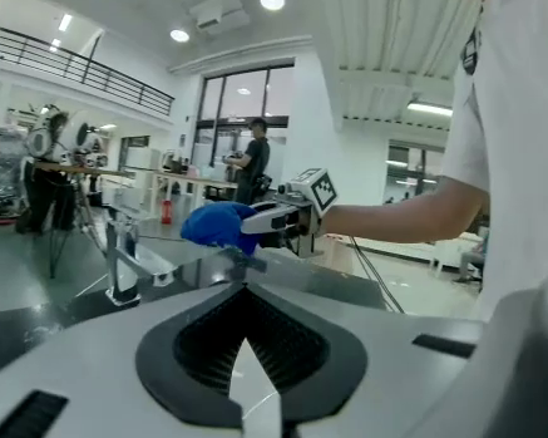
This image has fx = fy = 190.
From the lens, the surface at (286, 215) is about 0.32 m away.
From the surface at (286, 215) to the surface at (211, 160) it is 6.01 m.
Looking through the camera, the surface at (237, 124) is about 5.19 m away.
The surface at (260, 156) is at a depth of 2.01 m.
